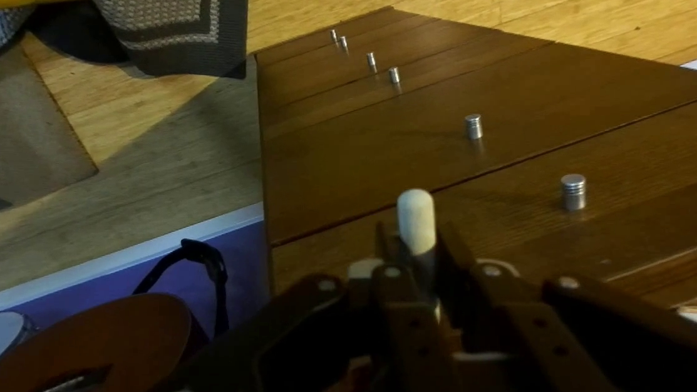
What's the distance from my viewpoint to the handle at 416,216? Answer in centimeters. 15.5 cm
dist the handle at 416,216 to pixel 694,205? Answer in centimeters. 17.2 cm
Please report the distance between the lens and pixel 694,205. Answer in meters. 0.238 m
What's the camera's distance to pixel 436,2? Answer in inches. 47.7 in
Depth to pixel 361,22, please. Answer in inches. 43.3 in
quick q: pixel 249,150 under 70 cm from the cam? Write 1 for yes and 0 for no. 0
